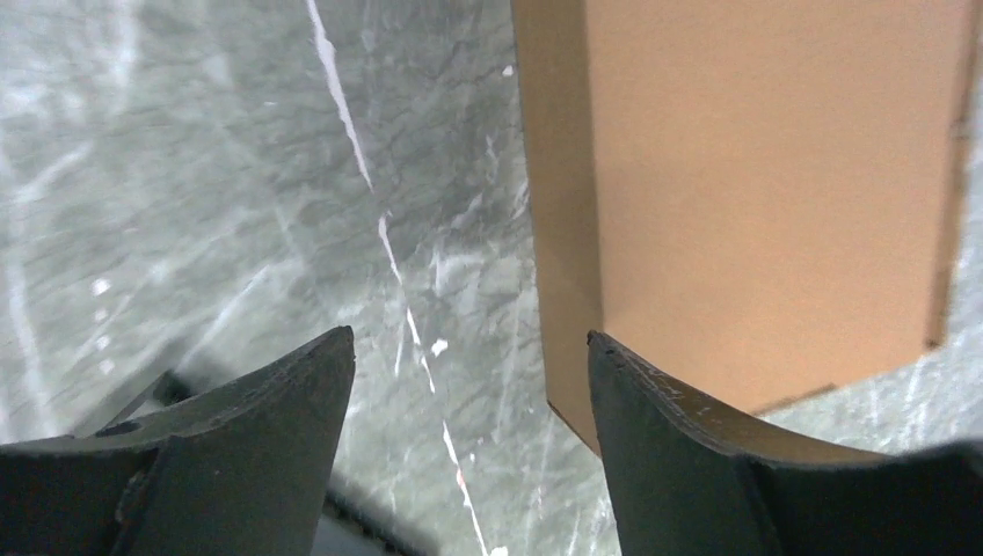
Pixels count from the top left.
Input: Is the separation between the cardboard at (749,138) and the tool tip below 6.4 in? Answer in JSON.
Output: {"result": true}
